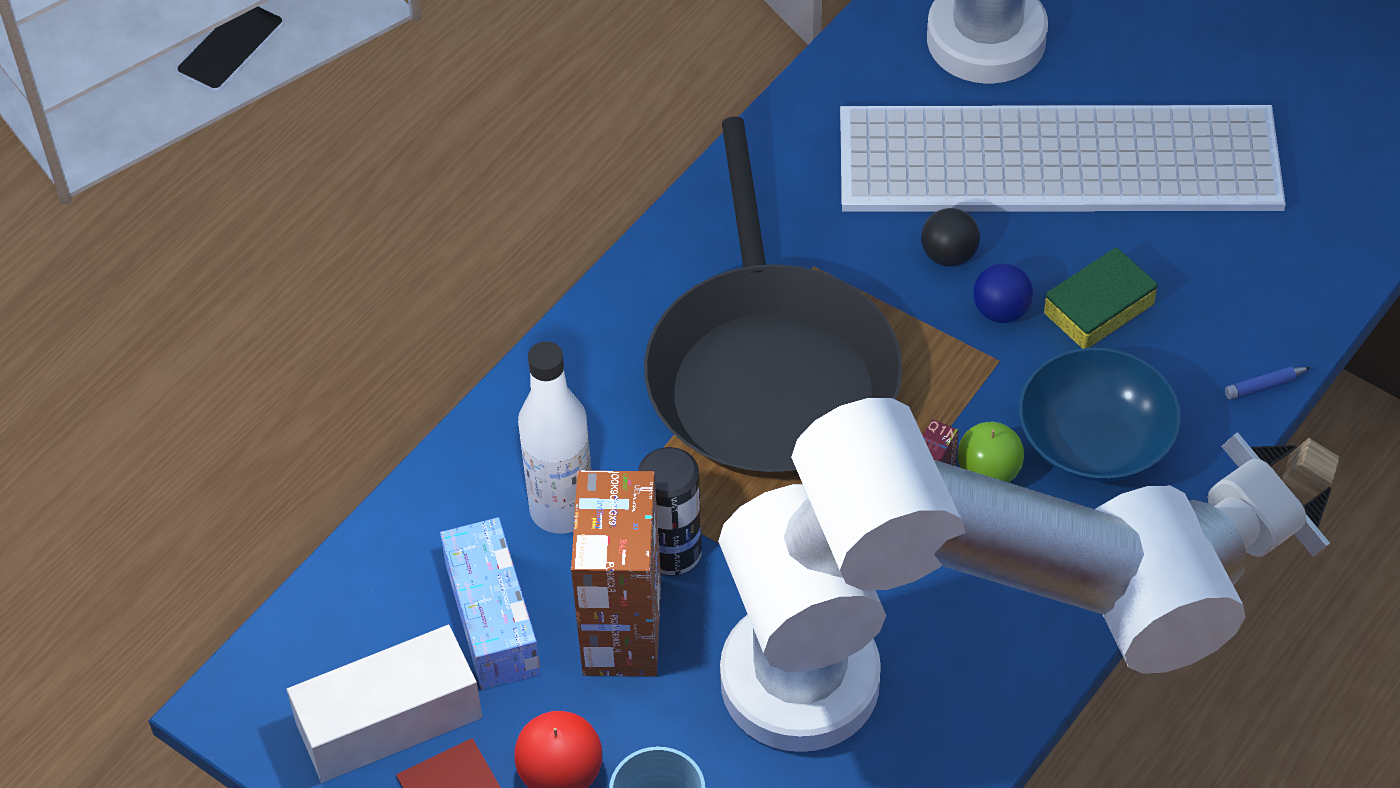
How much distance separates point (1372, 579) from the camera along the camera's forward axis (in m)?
3.293

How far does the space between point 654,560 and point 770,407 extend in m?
0.282

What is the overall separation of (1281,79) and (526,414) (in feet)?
3.016

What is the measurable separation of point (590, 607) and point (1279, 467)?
4.162 feet

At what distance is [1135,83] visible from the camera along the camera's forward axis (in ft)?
9.470

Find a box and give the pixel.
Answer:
[490,603]

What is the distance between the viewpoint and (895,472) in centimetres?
222.6

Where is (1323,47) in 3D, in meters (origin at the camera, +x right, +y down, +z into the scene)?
(0.641, -0.356, 2.910)

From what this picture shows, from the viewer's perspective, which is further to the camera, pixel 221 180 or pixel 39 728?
pixel 221 180

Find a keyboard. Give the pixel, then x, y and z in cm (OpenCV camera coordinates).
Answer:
[1060, 158], at (35.8, -23.4, 281.1)

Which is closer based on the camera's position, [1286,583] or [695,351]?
[695,351]

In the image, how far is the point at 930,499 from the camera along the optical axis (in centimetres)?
221.9

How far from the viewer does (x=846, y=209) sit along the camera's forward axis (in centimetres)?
279.0

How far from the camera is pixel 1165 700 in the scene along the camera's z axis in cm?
320.5

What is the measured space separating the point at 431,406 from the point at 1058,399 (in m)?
1.061

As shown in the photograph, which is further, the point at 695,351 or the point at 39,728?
the point at 39,728

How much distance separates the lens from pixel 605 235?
3.622 metres

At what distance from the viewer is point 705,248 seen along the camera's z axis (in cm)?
277.2

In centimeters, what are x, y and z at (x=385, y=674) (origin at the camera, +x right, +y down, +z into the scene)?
(-26.9, 24.0, 242.3)
